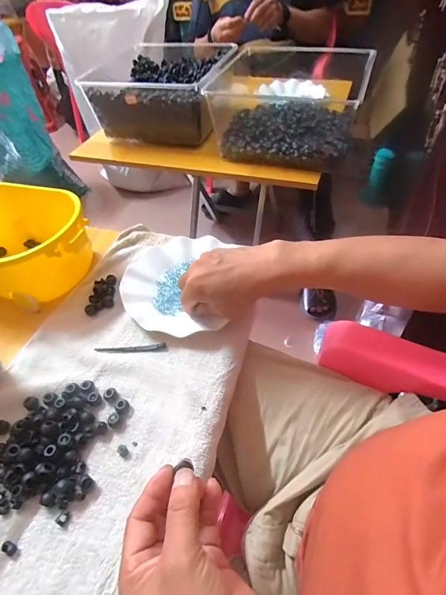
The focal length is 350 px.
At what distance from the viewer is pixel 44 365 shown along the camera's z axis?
439 mm

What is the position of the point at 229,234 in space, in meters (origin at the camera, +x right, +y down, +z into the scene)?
(0.027, -0.267, 1.476)

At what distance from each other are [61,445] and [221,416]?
0.167 metres

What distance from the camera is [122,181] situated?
1640 millimetres

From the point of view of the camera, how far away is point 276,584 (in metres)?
0.339

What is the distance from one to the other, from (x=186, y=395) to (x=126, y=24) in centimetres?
134.2

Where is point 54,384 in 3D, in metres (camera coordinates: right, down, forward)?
(-0.199, 0.103, 0.415)

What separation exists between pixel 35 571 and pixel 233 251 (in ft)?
1.168

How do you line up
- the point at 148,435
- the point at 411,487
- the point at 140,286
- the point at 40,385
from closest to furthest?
the point at 411,487 → the point at 148,435 → the point at 40,385 → the point at 140,286

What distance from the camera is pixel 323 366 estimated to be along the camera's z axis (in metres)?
0.461

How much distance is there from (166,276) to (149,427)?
222mm

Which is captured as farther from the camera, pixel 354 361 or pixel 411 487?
pixel 354 361

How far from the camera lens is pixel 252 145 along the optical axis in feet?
2.415

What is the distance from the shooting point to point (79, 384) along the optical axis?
16.34 inches

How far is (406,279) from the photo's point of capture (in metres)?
0.373

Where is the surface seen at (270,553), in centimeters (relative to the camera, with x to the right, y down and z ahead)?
(4.6, 24.9, 34.1)

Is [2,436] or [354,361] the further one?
[354,361]

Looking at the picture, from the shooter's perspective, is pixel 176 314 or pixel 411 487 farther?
pixel 176 314

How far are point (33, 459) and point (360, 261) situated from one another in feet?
1.277

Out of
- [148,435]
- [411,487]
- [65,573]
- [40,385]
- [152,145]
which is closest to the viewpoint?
[411,487]

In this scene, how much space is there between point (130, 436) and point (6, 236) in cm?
42.0

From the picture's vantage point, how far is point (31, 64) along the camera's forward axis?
6.801ft

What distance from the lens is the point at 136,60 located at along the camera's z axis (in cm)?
93.2
